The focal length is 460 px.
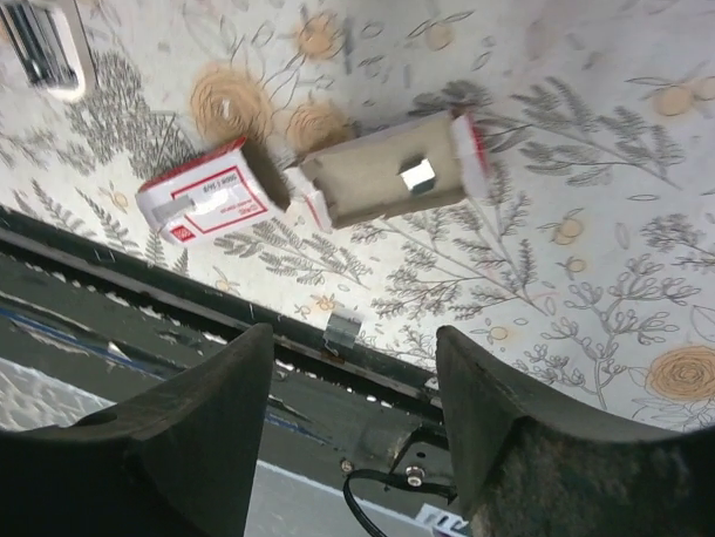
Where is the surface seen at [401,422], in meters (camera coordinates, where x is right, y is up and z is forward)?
(0.029, -0.102, 0.302)

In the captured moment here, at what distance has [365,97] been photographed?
0.193m

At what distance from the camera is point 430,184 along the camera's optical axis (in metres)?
0.206

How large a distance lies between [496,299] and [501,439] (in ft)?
0.529

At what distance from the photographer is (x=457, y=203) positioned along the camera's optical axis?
209mm

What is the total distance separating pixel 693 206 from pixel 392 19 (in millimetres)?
142

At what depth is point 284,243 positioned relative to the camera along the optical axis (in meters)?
0.245

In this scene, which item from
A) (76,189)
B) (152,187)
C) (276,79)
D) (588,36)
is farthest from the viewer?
(76,189)

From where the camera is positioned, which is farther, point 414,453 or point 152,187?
point 414,453

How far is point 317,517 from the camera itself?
399 mm

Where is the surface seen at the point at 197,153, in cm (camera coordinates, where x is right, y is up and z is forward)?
(-7.9, 5.7, 22.6)

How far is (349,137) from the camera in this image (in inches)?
8.03

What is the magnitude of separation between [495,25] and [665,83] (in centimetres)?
6.5

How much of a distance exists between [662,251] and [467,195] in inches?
3.51

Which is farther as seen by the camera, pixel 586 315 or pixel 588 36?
pixel 586 315

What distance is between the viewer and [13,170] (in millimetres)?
261

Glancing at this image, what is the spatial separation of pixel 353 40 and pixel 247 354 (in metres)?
0.133

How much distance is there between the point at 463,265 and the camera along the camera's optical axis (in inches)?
8.93

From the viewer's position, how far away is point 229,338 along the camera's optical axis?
0.300 metres

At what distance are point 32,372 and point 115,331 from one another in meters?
0.121

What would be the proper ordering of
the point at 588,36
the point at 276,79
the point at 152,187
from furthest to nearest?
1. the point at 152,187
2. the point at 276,79
3. the point at 588,36

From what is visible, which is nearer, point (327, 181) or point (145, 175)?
point (327, 181)

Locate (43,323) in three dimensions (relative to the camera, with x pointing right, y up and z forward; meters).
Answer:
(-0.231, -0.040, 0.333)
